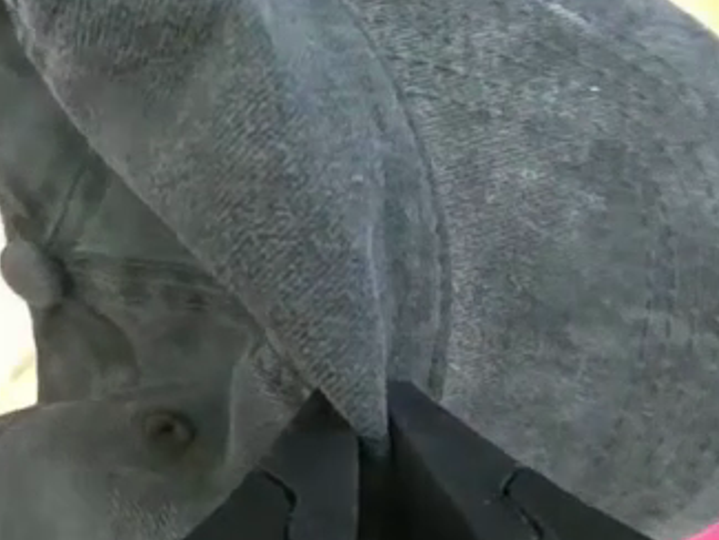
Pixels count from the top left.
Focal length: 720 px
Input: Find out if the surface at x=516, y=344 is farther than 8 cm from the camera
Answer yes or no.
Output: Yes
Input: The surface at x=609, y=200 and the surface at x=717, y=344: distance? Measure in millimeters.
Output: 34 mm
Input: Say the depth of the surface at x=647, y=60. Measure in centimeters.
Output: 14.4 cm
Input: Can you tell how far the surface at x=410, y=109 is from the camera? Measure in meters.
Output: 0.136 m
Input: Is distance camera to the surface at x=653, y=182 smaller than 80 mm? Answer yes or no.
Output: No
